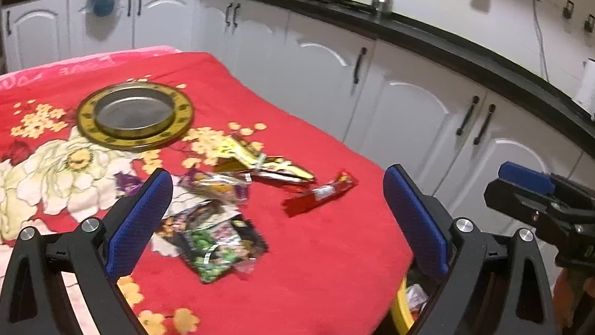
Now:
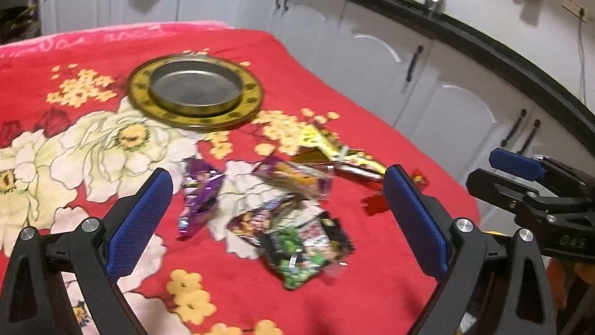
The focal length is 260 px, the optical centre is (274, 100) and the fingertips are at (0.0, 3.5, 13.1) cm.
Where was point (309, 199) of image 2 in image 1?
[227, 204]
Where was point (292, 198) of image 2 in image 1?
[209, 204]
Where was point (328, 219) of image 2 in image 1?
[240, 221]
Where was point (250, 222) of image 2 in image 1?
[171, 225]
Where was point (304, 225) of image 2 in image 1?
[215, 226]
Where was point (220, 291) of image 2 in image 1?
[147, 283]
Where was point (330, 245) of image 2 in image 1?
[242, 244]
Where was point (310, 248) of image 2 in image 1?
[223, 247]
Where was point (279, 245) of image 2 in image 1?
[193, 244]
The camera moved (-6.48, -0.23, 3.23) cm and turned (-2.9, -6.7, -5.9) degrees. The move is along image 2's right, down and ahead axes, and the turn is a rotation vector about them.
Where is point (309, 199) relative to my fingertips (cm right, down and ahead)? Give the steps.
Match in image 1: (227, 204)
Lens distortion: too large to triangulate
Depth by eye ≈ 24.5 cm
Right of the camera ≈ 3.5 cm
Down from the camera ≈ 9.9 cm
Offset = (right, down, depth) - fingertips = (3.5, 9.9, 24.5) - (0.0, 3.5, 13.1) = (3.5, 6.4, 11.4) cm
Between the fingers? no
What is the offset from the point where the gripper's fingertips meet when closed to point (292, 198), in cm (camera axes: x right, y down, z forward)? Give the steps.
Match in image 1: (209, 204)
Lens distortion: too large to triangulate
Depth by eye ≈ 23.0 cm
Right of the camera ≈ 1.7 cm
Down from the camera ≈ 9.2 cm
Offset = (right, down, depth) - fingertips = (1.7, 9.2, 23.0) - (0.0, 3.5, 13.1) = (1.7, 5.7, 9.9) cm
Between the fingers? no
